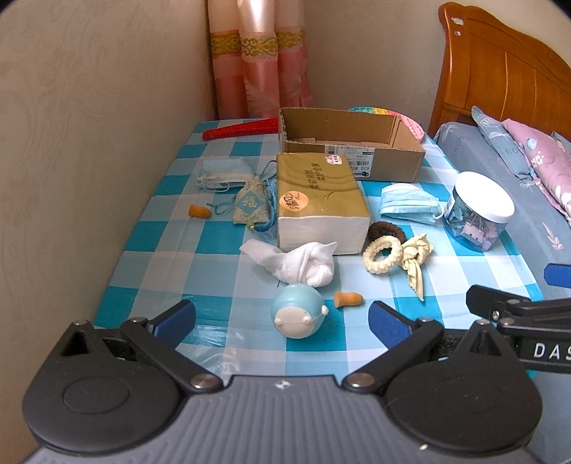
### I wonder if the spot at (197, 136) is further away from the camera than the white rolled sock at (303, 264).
Yes

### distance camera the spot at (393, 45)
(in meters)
0.908 m

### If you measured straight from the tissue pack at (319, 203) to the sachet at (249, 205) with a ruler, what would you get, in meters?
0.105 m

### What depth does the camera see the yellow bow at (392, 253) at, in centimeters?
27.0 cm

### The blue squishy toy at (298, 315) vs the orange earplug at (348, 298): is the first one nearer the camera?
Yes

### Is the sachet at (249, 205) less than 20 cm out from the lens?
No

